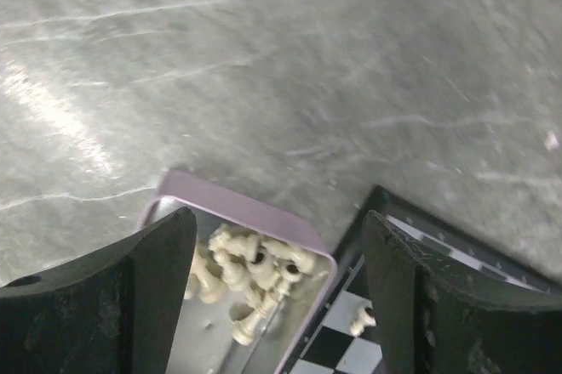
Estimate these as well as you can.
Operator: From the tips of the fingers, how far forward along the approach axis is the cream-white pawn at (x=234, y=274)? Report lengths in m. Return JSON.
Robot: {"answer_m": 0.020}
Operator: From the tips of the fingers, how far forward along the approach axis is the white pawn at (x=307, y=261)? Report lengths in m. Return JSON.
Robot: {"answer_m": 0.030}
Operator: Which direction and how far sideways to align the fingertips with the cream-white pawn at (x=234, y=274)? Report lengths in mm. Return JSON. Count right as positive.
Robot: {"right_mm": -33}
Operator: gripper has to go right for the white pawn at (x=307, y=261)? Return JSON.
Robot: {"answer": true}
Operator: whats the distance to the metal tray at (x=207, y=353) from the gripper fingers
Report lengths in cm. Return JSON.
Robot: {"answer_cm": 18.1}
